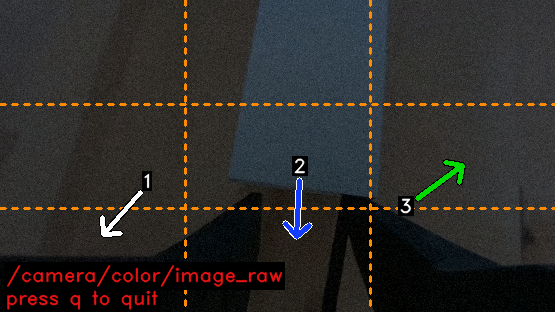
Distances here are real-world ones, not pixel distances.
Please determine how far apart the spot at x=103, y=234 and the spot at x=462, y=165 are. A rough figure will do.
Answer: 19 centimetres
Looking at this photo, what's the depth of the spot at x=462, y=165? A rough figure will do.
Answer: 15 centimetres
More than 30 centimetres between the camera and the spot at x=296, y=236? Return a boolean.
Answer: False
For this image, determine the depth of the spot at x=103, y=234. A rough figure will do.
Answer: 14 centimetres
